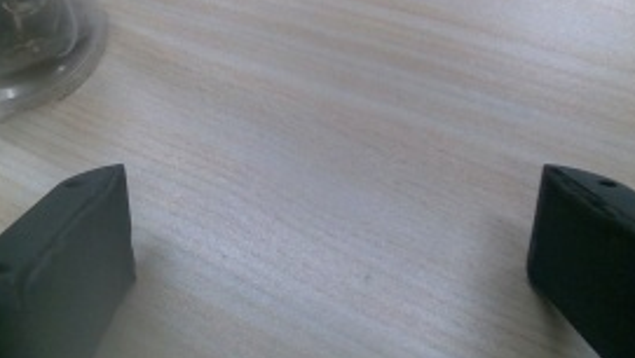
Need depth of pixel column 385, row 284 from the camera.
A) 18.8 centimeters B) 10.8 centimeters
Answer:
B)
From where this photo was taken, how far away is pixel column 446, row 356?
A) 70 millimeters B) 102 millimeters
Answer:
B)
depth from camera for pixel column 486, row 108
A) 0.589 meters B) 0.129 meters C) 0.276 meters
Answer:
B)
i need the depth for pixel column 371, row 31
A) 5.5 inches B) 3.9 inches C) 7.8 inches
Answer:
A)
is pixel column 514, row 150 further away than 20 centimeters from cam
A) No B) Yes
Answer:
A)
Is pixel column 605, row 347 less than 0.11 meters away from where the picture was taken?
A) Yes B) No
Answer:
A)
